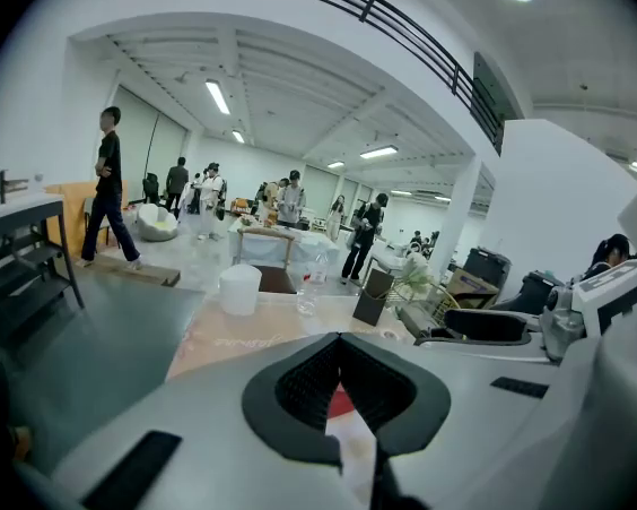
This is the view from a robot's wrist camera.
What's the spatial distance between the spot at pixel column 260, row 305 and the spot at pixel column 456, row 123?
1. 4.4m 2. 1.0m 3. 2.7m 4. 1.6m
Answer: 3. 2.7m
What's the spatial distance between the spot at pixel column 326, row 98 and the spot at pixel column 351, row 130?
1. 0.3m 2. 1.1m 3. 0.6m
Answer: 2. 1.1m
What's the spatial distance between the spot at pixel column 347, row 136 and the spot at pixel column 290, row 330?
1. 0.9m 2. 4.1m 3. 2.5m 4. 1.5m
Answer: 2. 4.1m
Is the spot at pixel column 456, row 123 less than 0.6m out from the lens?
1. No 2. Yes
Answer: 1. No
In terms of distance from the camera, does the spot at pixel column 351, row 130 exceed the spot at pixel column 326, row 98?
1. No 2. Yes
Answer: 2. Yes
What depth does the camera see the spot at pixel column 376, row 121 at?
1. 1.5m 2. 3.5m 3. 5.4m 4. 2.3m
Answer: 4. 2.3m
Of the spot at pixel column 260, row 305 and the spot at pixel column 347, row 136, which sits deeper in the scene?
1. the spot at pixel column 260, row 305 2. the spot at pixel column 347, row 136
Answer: 2. the spot at pixel column 347, row 136
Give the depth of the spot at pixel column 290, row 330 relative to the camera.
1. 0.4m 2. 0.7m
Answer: 1. 0.4m
